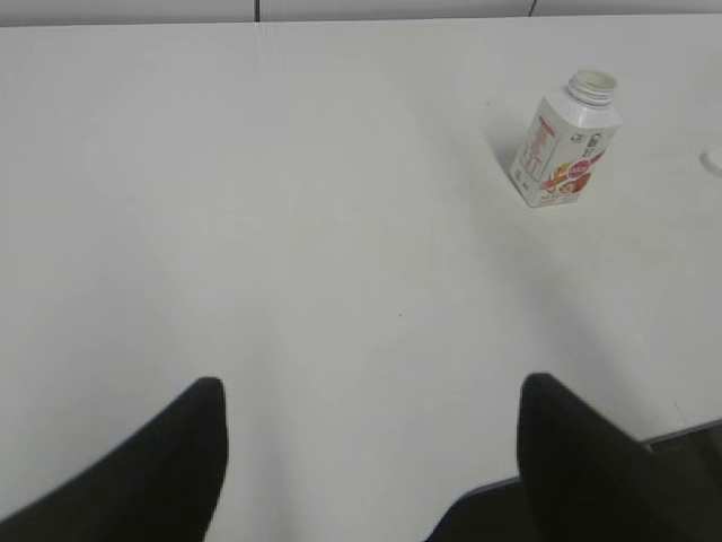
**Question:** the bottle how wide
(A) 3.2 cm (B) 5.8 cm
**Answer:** B

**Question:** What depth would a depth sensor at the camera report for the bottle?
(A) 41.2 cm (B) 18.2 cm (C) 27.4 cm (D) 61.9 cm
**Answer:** A

